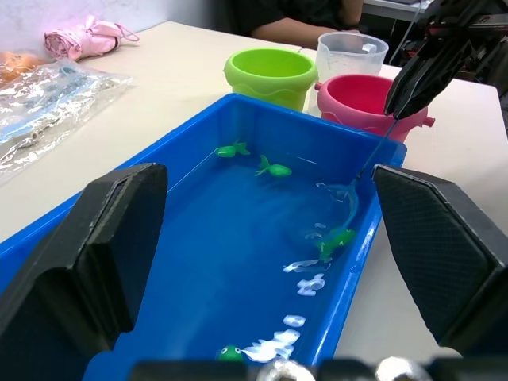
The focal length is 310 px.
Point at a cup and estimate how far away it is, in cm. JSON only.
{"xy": [274, 69], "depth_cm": 43.4}
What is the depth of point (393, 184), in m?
0.087
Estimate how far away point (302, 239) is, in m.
0.270
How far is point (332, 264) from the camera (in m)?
0.248
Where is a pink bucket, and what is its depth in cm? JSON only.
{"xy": [352, 99], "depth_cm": 38.6}
